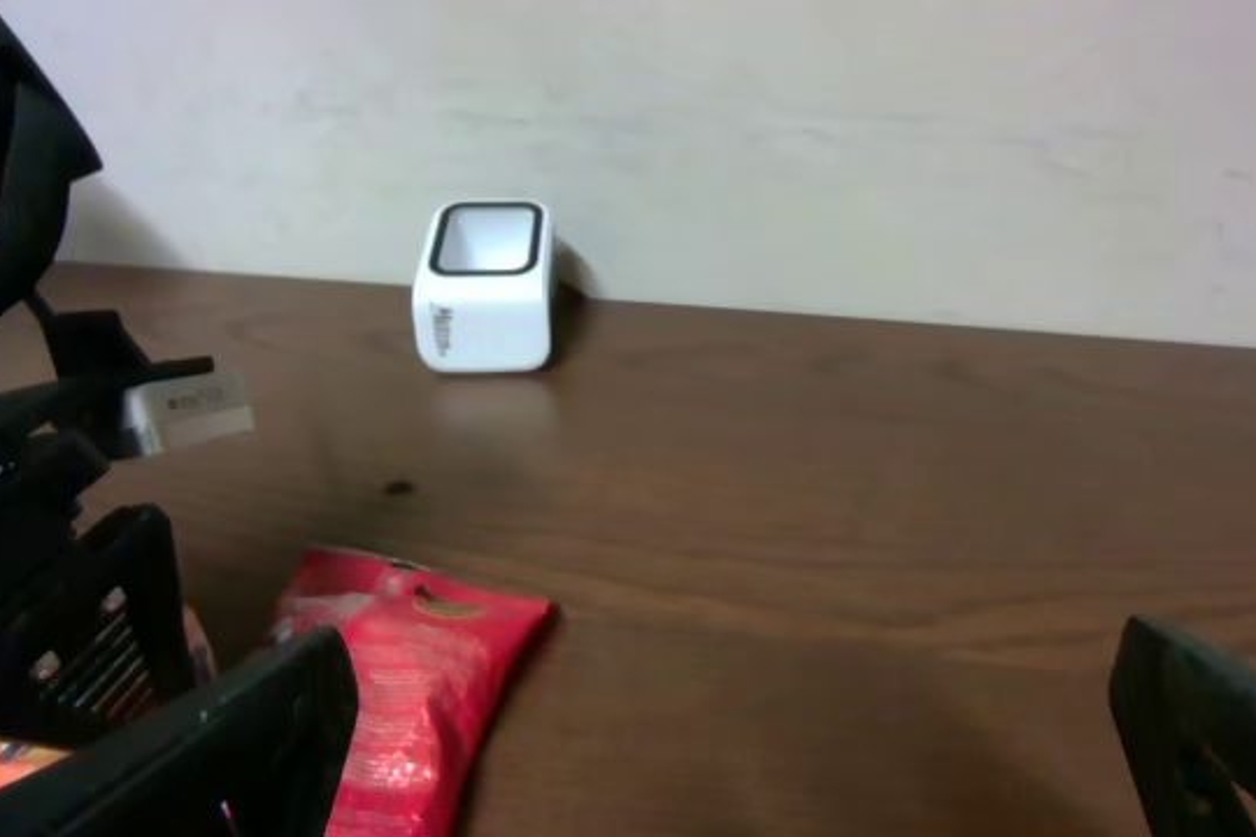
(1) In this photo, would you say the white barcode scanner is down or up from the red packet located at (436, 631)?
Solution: up
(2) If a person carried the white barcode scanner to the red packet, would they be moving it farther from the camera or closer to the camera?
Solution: closer
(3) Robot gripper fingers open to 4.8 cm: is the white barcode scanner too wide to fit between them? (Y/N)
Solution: Y
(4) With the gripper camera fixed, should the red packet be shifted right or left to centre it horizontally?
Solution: right
